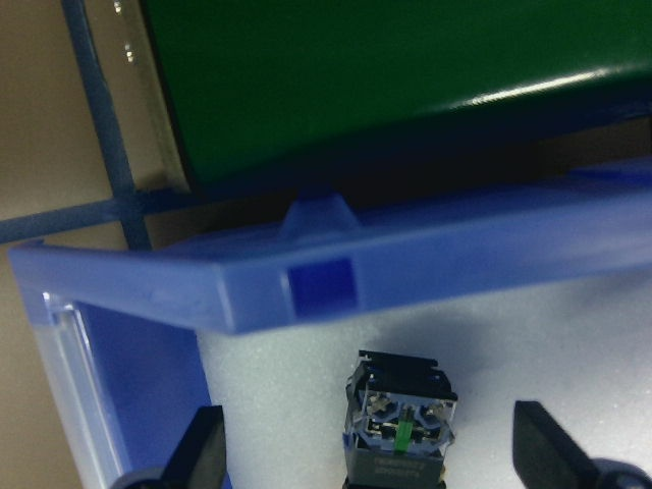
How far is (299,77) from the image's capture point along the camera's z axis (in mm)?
130

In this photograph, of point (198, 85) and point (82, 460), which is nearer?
point (198, 85)

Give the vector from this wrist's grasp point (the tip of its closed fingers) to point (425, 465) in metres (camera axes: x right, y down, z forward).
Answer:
(0.022, 0.021, 0.009)

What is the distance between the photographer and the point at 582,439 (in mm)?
199

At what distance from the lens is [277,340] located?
18.9 centimetres

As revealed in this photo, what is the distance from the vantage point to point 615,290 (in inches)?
7.38

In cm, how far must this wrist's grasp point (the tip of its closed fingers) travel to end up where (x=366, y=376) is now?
1.6

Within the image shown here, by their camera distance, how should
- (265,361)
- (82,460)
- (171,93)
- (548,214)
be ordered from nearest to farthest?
(548,214) < (171,93) < (82,460) < (265,361)

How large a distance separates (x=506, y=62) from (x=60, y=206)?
18.6 cm

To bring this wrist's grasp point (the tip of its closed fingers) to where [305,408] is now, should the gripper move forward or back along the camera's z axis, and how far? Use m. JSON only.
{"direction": "forward", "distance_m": 0.035}

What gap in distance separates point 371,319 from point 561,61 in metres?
0.110

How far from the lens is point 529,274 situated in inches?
2.96

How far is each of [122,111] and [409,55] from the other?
5.16 inches

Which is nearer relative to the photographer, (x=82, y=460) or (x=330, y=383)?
(x=82, y=460)

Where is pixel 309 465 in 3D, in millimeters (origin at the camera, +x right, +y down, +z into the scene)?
(-8, 93, 200)

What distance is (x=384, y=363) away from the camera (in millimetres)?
183

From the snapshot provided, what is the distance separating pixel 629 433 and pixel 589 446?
1.7cm

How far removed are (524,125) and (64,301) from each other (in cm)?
14.8

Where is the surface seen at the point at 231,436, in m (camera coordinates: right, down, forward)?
(-0.041, 0.080, 0.198)

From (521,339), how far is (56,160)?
20.9cm

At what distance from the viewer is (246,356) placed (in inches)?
7.51

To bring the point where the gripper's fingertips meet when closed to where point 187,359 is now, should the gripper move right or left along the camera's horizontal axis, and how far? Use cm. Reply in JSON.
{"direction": "left", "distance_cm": 6.8}

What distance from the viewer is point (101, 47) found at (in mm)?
196

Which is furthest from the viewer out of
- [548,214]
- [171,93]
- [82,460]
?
[82,460]

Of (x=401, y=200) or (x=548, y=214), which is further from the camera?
(x=401, y=200)

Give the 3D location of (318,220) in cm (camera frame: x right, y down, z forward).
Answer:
(-0.2, -0.6, 10.3)

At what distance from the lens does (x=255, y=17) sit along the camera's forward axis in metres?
0.127
